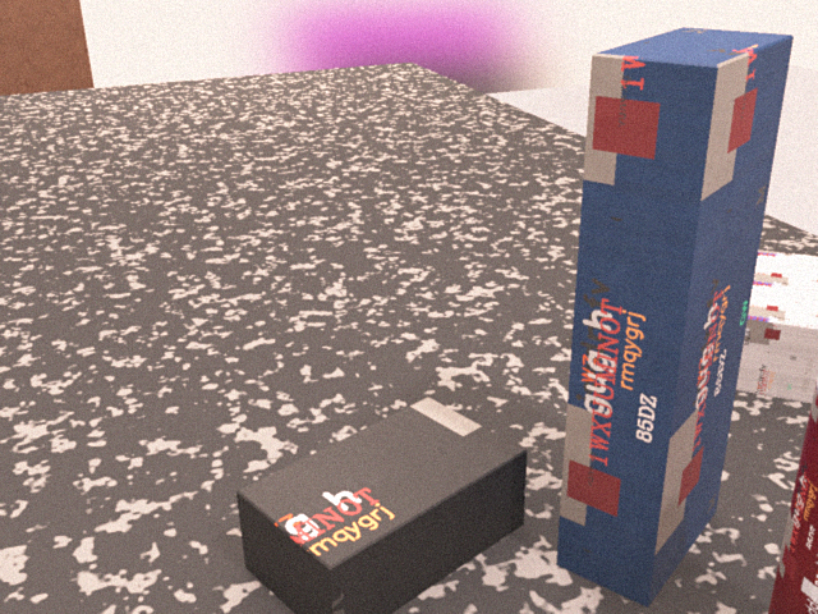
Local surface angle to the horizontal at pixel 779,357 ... 90°
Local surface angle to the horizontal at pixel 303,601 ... 90°
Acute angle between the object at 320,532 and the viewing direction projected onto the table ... 48°
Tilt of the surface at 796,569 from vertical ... 0°
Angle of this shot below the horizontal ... 25°
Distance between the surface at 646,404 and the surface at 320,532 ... 0.14 m
